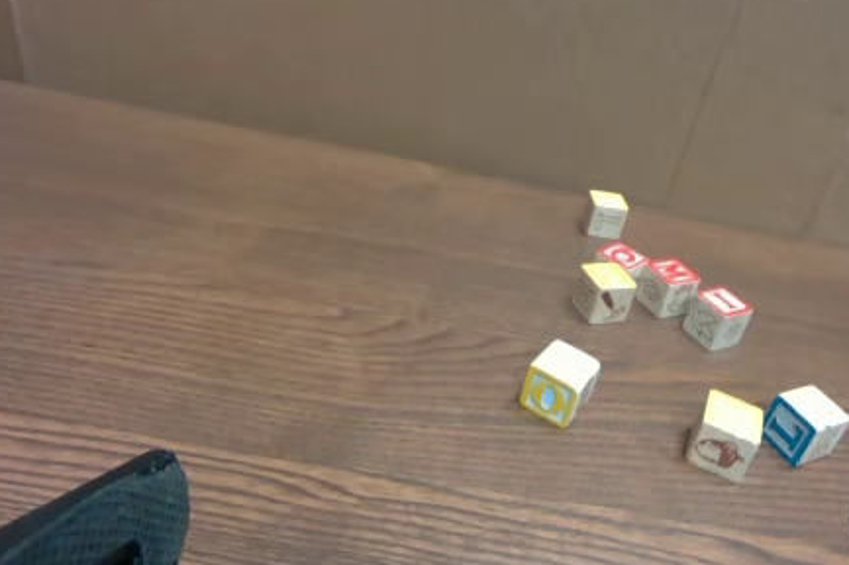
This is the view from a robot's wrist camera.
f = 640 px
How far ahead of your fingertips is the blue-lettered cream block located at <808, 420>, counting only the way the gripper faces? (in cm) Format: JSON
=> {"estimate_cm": 19.9}
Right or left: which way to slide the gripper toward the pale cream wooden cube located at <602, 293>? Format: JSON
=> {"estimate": "right"}
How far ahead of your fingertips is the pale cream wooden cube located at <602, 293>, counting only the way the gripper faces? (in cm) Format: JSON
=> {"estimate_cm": 29.6}
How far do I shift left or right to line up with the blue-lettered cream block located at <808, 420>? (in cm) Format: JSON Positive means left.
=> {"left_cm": -16.0}
